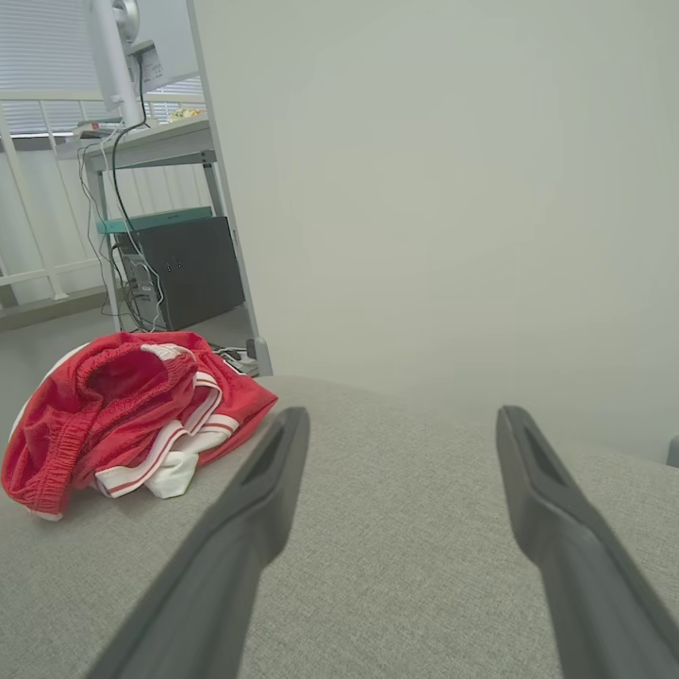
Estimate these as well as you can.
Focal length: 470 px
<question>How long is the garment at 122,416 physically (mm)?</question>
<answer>208 millimeters.</answer>
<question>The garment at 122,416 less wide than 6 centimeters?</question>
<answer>No.</answer>
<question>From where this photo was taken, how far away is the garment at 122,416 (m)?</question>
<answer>0.390 meters.</answer>
